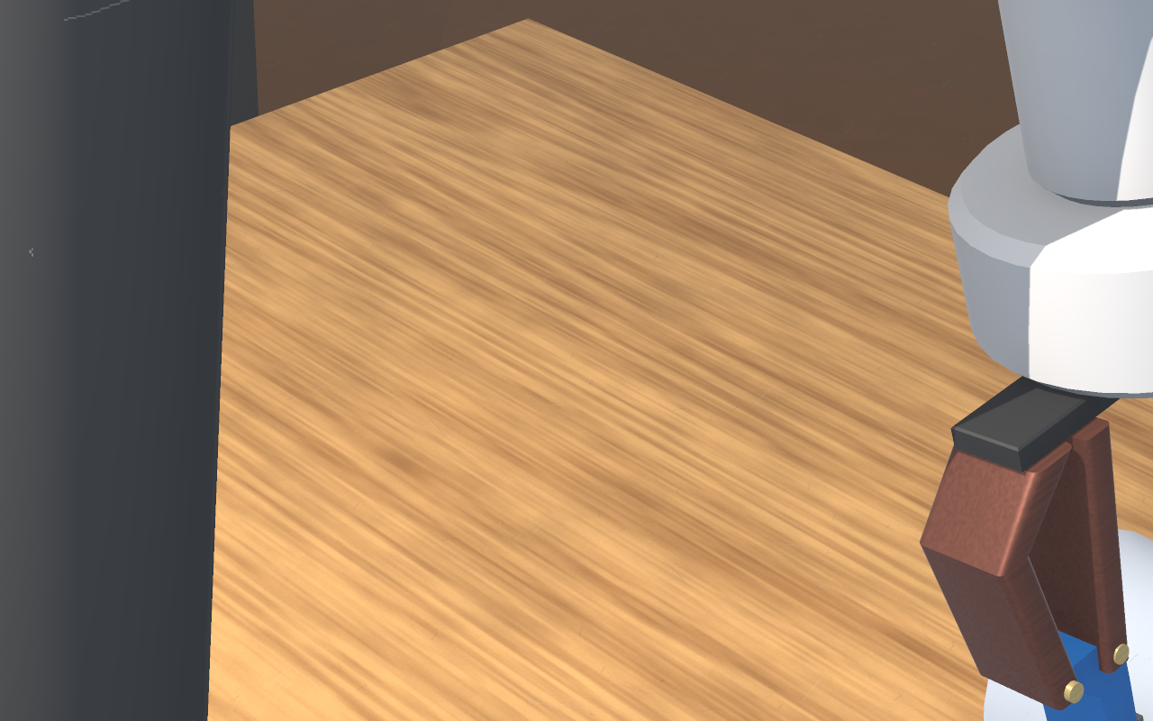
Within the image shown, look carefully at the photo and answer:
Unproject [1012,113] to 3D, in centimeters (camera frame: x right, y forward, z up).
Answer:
(69.5, 329.0, 39.4)

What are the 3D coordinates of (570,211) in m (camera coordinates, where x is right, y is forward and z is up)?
(-0.003, 1.173, 0.085)

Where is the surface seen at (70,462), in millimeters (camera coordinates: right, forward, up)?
(-82, 334, -17)

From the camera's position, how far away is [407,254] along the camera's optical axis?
1123mm

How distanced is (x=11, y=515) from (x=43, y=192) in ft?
0.19

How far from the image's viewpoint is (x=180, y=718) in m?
0.38

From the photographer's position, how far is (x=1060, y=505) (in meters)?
0.43

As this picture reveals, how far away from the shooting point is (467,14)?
3537 millimetres

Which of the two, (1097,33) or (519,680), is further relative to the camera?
(519,680)

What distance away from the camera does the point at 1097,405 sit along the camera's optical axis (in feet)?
1.38

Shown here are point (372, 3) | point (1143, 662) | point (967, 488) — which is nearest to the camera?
point (967, 488)

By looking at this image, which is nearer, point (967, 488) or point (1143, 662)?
point (967, 488)

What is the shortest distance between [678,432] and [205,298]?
0.66 metres

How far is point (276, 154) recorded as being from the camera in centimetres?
121.8

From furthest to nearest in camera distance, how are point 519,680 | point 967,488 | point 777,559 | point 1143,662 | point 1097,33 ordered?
point 777,559
point 519,680
point 1143,662
point 967,488
point 1097,33

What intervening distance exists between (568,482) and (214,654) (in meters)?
0.19

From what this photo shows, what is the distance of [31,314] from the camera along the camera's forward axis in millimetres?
318

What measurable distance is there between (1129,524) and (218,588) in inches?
16.07

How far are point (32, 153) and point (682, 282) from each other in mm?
817

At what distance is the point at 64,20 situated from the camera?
295 millimetres

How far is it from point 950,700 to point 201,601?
514 millimetres

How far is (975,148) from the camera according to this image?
317.7 centimetres
